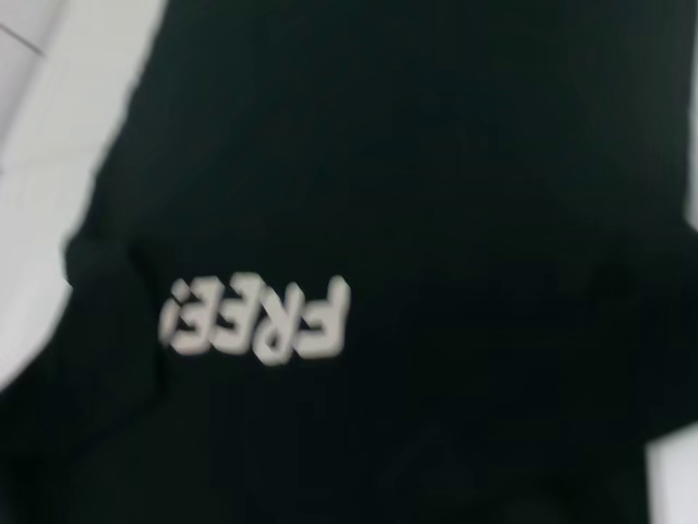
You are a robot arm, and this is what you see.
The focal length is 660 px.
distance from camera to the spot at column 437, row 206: 38.2 cm
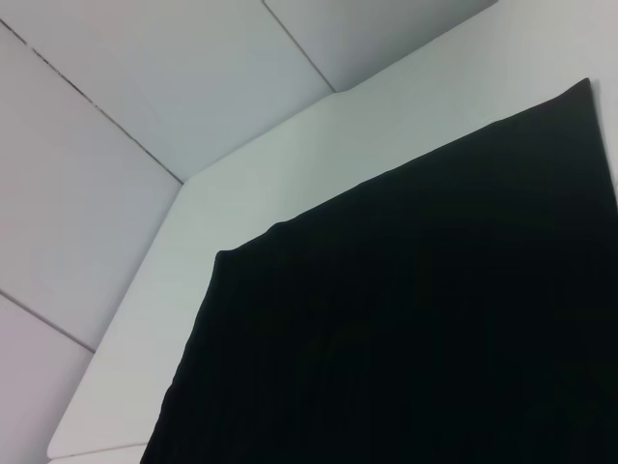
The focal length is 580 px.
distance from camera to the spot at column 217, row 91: 99.4 cm
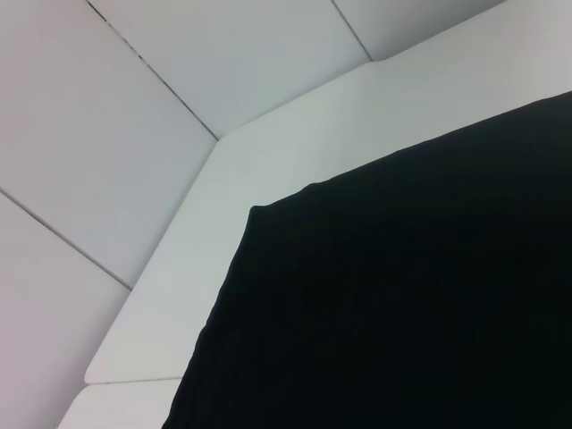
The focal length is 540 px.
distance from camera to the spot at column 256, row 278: 69.6 cm
